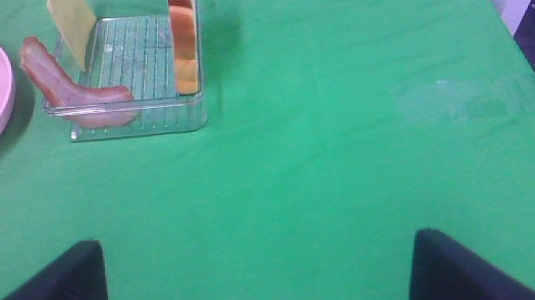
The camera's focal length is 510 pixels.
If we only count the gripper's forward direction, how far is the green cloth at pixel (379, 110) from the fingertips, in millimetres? Approx. 345 mm
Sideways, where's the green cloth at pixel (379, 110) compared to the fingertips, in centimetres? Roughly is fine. Right: 13 cm
